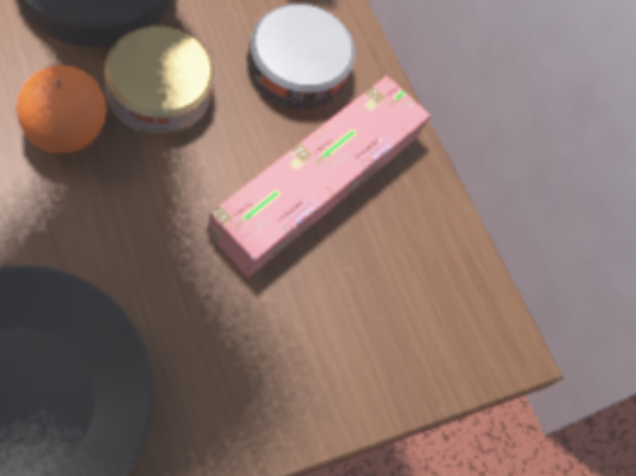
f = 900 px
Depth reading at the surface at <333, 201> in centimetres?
68 cm.

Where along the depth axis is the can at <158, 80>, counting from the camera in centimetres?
67 cm.

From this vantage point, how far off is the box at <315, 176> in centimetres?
66 cm.

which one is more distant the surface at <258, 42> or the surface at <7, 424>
The surface at <258, 42>.

